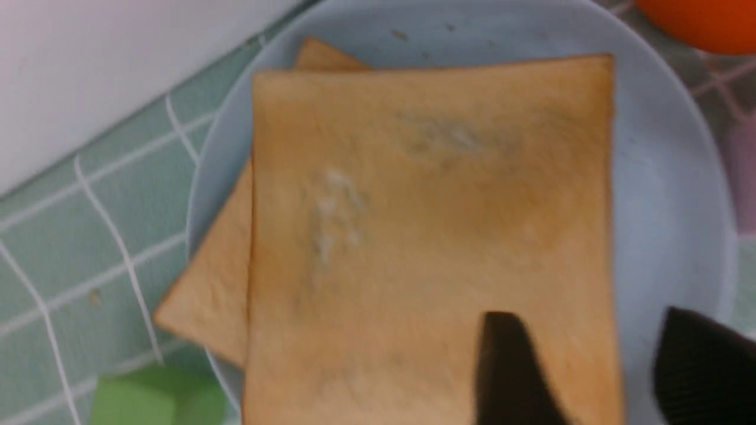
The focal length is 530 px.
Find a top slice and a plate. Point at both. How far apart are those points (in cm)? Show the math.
Top slice: pixel (414, 207), depth ~ 17.4 cm
Plate: pixel (667, 176), depth ~ 18.3 cm
Gap in the image plane ~ 8.7 cm
Depth gap = 18.3 - 17.4 = 0.9 cm
Straight-line distance = sqrt(gap in the image plane**2 + depth gap**2) = sqrt(8.7**2 + 0.9**2) = 8.7 cm
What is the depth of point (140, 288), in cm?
23.6
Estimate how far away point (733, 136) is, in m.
0.17
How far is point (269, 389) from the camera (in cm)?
17.0
